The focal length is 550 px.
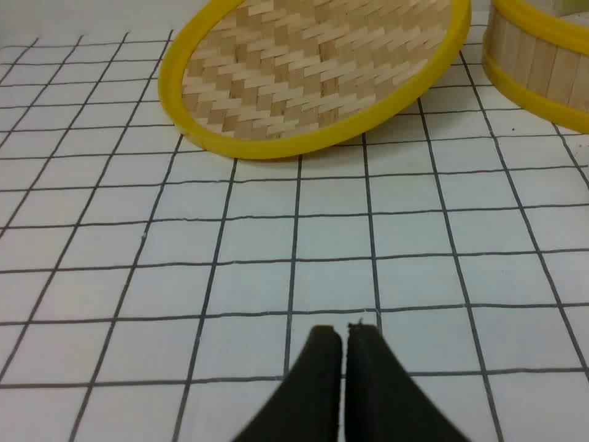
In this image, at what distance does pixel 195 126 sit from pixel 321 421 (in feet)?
1.146

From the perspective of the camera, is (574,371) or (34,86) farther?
(34,86)

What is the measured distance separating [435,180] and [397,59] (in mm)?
104

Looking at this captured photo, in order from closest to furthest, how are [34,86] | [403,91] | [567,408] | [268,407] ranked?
[268,407]
[567,408]
[403,91]
[34,86]

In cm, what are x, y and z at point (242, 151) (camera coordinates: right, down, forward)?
(-3.6, -4.8, 38.9)

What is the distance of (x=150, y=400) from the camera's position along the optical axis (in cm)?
26.3

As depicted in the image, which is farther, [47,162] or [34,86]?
[34,86]

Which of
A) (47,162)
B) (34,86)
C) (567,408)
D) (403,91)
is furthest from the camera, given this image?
(34,86)

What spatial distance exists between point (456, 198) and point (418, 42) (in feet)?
0.436

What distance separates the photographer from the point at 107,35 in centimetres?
57.9

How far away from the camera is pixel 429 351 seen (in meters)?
0.267

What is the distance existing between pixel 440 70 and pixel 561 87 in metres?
0.090

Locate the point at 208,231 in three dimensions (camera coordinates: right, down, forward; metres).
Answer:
(-0.053, 0.006, 0.347)

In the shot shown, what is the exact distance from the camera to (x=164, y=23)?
0.580 meters

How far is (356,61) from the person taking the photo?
427 millimetres

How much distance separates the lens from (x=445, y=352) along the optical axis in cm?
26.6

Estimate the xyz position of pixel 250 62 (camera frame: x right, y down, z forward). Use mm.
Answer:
(-33, -122, 432)

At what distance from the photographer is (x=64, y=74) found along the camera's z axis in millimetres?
521

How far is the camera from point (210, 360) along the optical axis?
10.86 inches

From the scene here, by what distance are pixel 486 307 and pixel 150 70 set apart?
1.225 ft

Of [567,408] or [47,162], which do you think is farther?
[47,162]

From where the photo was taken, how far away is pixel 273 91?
0.422 meters

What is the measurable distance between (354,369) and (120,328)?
22.5 cm
